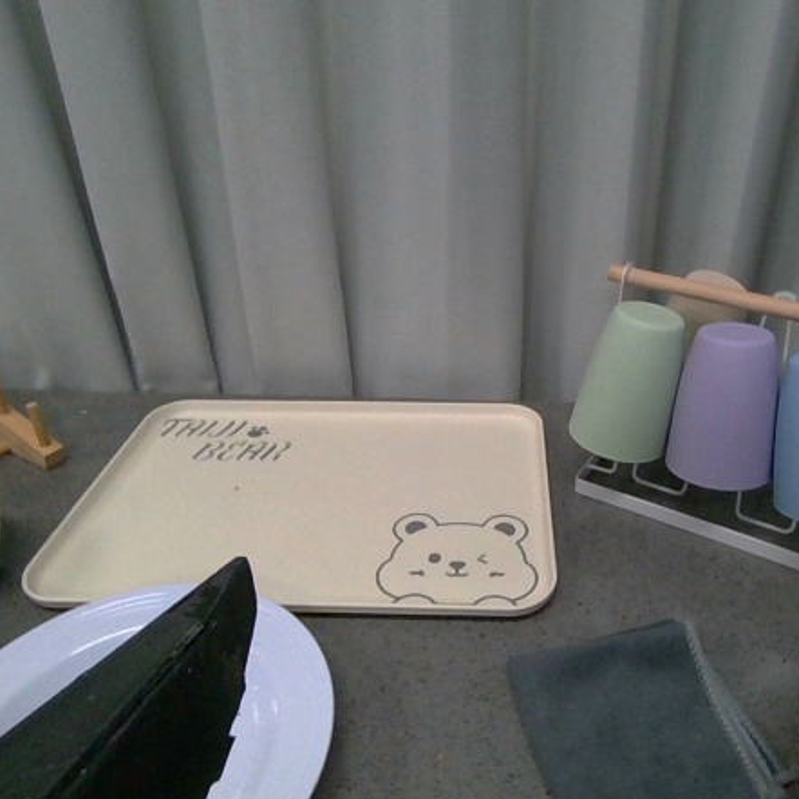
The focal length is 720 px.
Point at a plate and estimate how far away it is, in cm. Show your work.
Location: (407, 508)
Edges: (76, 504), (549, 510)
Size in pixels = √((549 − 76)² + (510 − 504)²) = 473 px
Physical size ≈ 39.1 cm
Depth = focal length × physical size ÷ size in pixels = 720 × 39.1 ÷ 473 = 59.5 cm
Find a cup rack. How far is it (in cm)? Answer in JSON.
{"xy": [740, 521], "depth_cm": 57.3}
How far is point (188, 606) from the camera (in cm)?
8.7
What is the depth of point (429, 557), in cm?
54.8
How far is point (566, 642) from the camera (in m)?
0.48
